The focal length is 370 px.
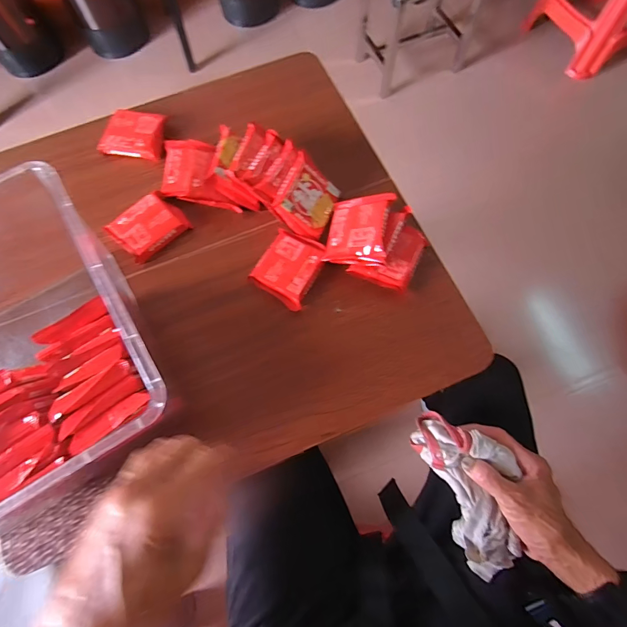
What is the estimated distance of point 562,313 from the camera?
2.15m

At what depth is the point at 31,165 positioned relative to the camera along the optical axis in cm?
37.2

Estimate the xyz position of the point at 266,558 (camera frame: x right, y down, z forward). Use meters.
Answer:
(-0.050, 0.262, 0.399)

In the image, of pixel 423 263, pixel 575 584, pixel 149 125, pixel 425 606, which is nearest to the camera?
pixel 575 584

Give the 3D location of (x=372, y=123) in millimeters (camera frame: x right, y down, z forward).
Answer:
(234, -757, 1488)

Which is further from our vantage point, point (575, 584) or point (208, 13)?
point (208, 13)

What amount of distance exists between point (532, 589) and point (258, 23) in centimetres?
185.0

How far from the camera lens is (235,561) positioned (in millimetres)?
398

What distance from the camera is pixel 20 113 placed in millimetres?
1368

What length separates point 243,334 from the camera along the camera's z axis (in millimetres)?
485

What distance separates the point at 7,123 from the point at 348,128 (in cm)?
142.4

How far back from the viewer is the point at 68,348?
39.1 cm

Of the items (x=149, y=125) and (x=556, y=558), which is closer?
(x=556, y=558)

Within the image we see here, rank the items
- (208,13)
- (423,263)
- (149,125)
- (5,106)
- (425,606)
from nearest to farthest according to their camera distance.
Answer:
(425,606)
(423,263)
(149,125)
(5,106)
(208,13)

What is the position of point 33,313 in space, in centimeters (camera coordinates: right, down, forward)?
(-35.9, 0.0, 48.1)

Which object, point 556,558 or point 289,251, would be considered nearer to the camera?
point 556,558

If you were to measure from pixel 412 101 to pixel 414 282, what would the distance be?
4.023ft

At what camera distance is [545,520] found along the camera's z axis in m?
0.34

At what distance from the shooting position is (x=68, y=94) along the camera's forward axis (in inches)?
54.73

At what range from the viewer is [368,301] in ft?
1.56

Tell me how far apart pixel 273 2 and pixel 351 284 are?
1.53 meters

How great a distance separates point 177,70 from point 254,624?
1.60 m

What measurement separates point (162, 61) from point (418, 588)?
1.66m
